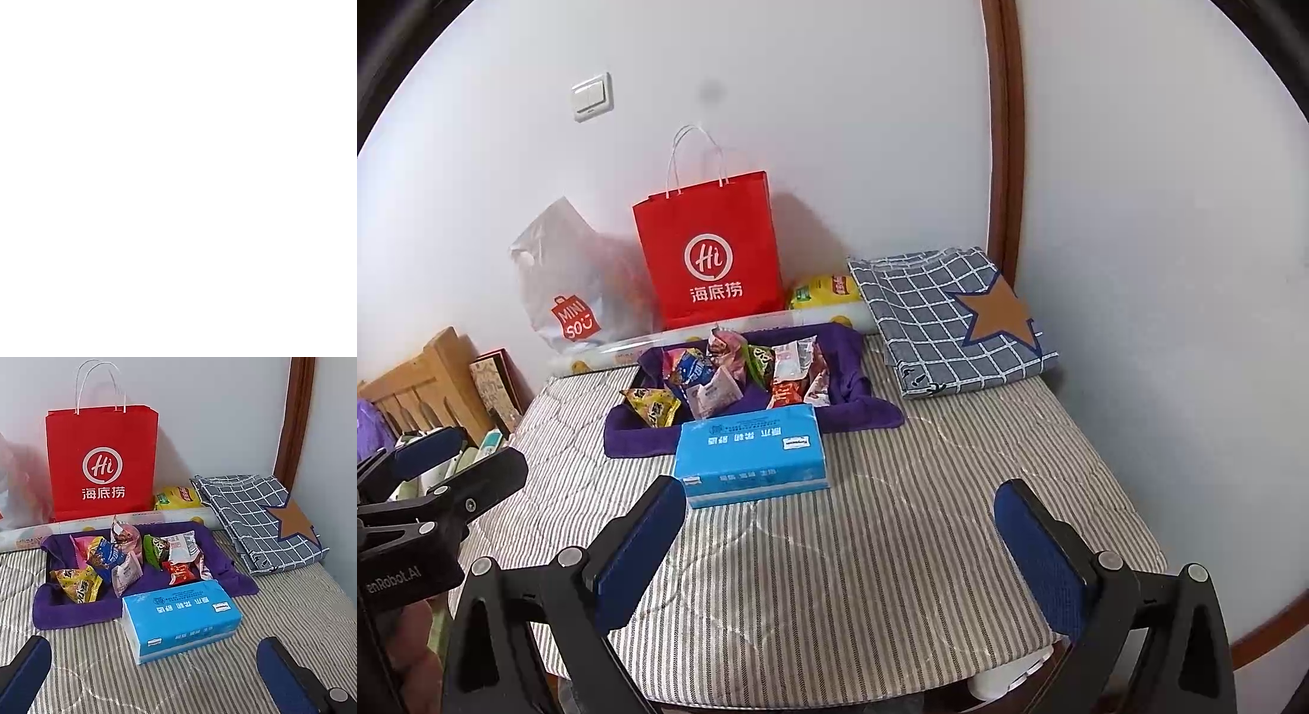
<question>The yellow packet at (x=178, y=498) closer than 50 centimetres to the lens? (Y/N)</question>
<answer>N</answer>
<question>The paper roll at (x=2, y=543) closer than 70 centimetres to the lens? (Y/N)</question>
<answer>Y</answer>
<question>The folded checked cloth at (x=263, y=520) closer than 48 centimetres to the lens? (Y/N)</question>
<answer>N</answer>
